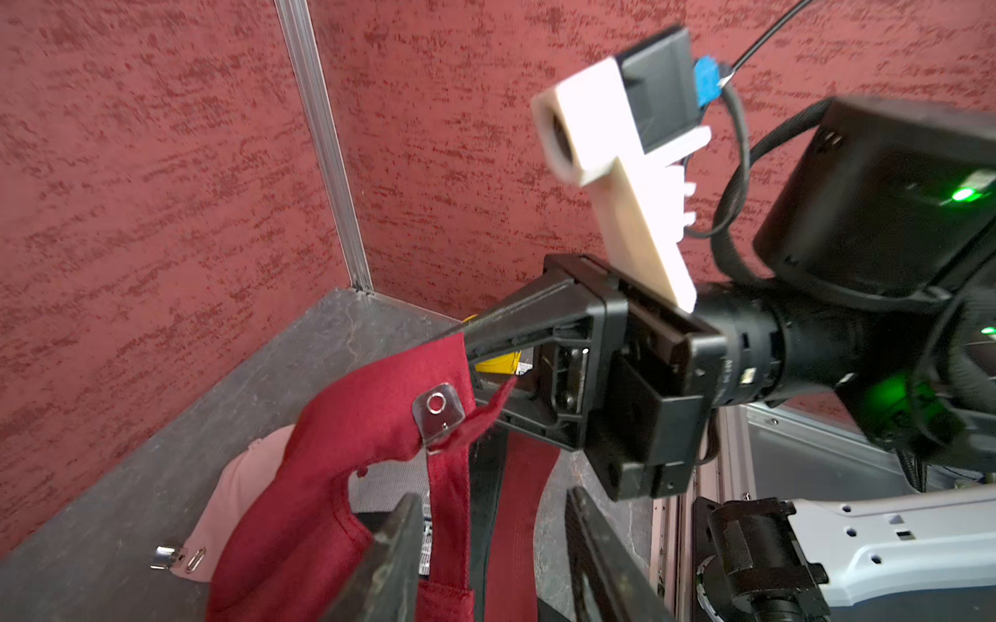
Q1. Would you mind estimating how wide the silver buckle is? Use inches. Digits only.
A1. 0.7

